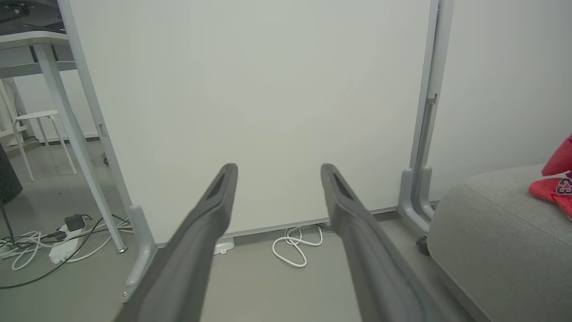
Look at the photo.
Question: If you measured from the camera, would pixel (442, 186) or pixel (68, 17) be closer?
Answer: Pixel (68, 17).

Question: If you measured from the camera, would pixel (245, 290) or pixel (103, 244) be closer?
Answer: Pixel (245, 290).

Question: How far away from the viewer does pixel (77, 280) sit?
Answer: 71.0 cm.

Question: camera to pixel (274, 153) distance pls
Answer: 70.1 cm.

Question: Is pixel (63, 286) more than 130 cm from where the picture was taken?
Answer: No.

